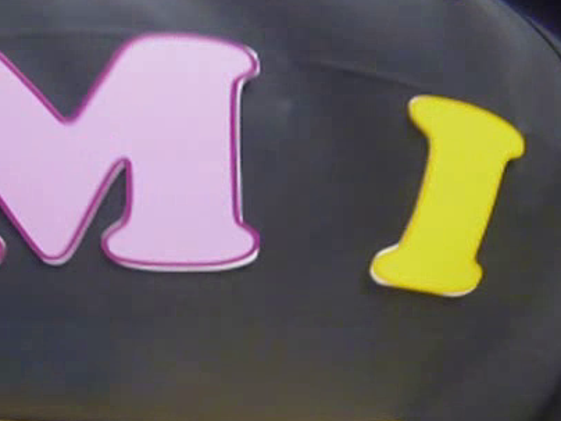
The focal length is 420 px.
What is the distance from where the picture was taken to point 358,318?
0.534m

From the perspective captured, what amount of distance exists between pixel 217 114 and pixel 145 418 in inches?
18.07

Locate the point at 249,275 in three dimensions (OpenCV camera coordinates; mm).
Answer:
(-37, 81, 454)

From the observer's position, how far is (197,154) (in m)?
0.387

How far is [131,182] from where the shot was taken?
37.3 cm

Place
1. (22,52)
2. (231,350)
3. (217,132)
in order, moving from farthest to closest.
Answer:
(231,350) > (217,132) > (22,52)

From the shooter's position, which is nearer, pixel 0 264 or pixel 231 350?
pixel 0 264

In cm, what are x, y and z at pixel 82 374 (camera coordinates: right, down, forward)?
(-23.9, 22.9, 43.2)

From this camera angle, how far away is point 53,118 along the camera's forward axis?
32.7 centimetres

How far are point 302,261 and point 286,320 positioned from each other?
8.8cm

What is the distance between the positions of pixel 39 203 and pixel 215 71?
0.227 metres

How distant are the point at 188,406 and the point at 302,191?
358 mm

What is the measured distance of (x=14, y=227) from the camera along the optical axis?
342 millimetres

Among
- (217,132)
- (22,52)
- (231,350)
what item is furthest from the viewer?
(231,350)

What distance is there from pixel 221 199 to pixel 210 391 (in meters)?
0.294

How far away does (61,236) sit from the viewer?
36.4 cm

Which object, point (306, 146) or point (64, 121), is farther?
point (306, 146)

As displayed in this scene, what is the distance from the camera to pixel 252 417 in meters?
0.551

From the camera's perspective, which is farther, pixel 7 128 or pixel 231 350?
pixel 231 350

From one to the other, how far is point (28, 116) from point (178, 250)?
20.7 centimetres

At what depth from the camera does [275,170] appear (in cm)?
42.1

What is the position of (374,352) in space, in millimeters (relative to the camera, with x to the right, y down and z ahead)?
(153, 203, 569)

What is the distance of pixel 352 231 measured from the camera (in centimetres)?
47.7
